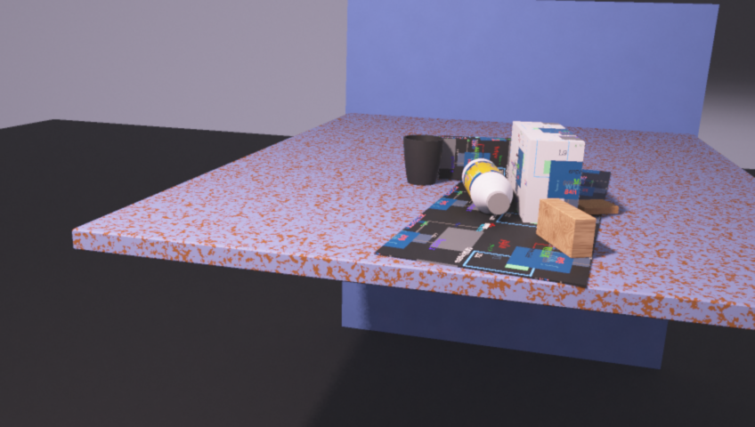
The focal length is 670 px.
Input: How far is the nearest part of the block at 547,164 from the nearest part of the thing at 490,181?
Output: 0.012 m.
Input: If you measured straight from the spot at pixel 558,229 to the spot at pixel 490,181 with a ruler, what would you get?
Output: 0.151 m.
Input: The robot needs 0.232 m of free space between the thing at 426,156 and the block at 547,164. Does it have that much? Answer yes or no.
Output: No.
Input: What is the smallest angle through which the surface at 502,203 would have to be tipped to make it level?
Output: 90°.
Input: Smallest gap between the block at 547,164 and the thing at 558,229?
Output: 0.047 m.
